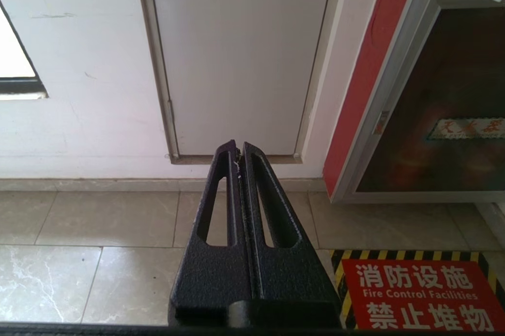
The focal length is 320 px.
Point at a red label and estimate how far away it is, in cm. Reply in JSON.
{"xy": [415, 295], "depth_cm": 112.7}
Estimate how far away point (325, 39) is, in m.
0.982
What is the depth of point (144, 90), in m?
1.105
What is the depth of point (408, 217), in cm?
133.4
